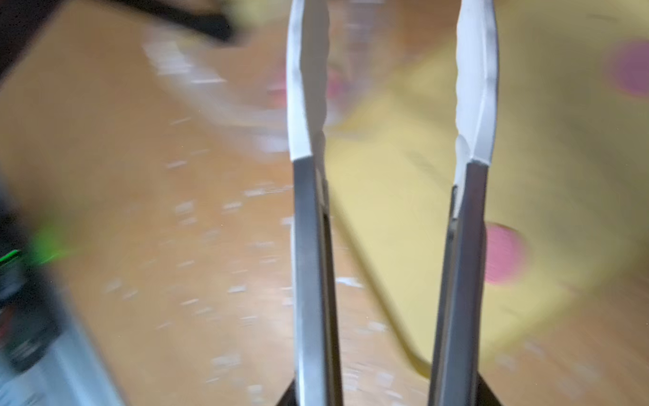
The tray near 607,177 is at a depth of 20.4 centimeters.
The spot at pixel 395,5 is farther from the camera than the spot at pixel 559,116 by 7.9 centimeters.
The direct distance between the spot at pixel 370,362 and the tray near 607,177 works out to 22.6 centimeters.
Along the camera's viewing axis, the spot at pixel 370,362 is 25.5 centimeters out.
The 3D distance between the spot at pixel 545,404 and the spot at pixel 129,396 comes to 36.9 centimeters.
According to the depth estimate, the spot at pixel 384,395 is 24.6 centimeters from the camera.
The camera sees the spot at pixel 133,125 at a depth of 41.1 centimeters.
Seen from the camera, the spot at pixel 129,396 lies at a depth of 34.3 centimeters.
